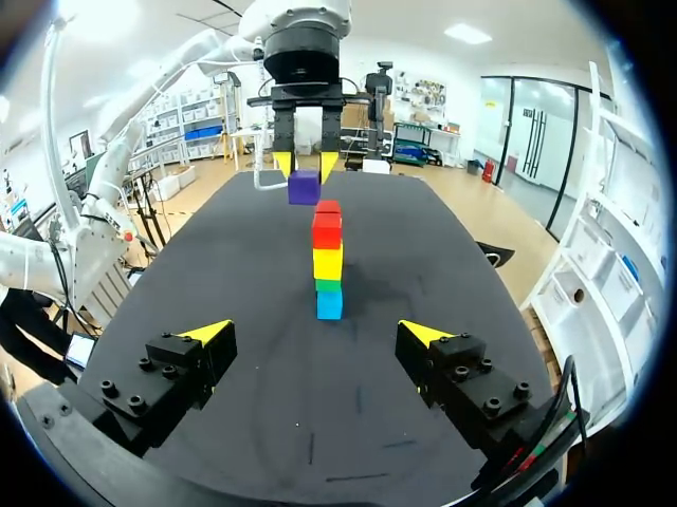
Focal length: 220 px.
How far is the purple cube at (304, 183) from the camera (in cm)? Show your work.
True span ≈ 3.6 cm
Endpoints: (304, 170), (304, 204)
Span in pixels = 204 - 170 = 34 px
Distance = focal length · true span / span in pixels = 220 · 3.6 / 34 = 23.3 cm
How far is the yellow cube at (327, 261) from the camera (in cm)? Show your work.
True span ≈ 3.4 cm
Endpoints: (327, 249), (327, 279)
Span in pixels = 279 - 249 = 30 px
Distance = focal length · true span / span in pixels = 220 · 3.4 / 30 = 24.9 cm
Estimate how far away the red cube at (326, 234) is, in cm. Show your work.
True span ≈ 4.0 cm
Endpoints: (326, 213), (326, 248)
Span in pixels = 248 - 213 = 35 px
Distance = focal length · true span / span in pixels = 220 · 4.0 / 35 = 25.1 cm
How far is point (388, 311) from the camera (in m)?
0.286
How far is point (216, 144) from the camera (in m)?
3.931
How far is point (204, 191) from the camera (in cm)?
265.0
